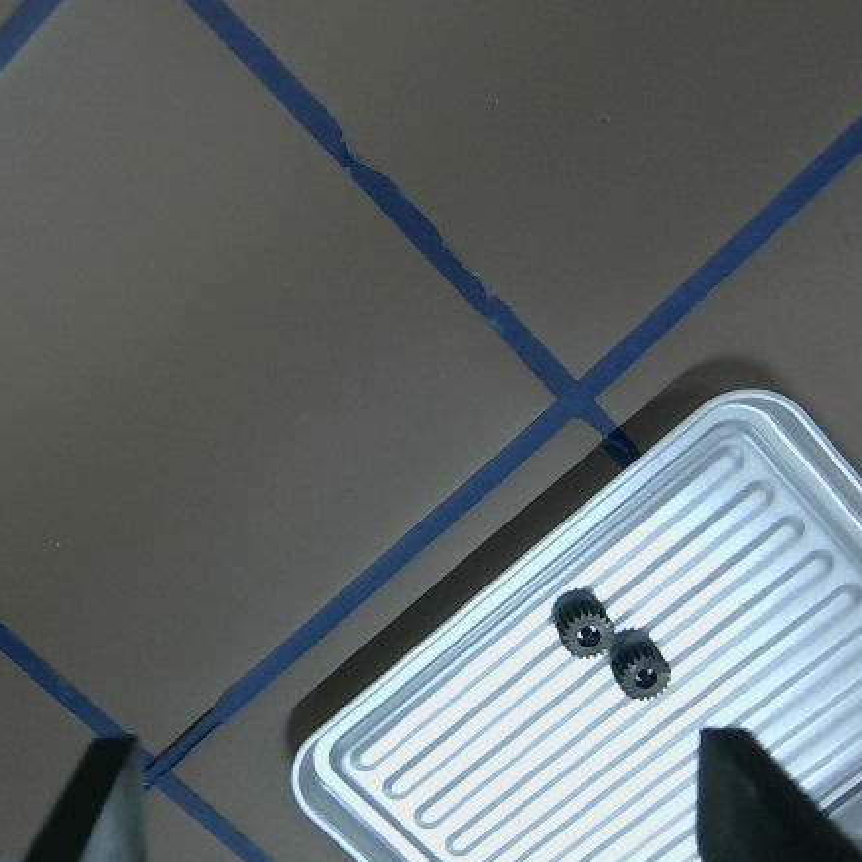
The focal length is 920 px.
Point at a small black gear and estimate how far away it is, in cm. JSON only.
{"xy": [585, 626], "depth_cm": 36.6}
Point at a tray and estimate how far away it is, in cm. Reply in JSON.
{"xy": [492, 768], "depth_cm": 39.4}
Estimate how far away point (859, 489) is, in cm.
35.5
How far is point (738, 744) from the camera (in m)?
0.14
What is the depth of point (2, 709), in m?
0.39
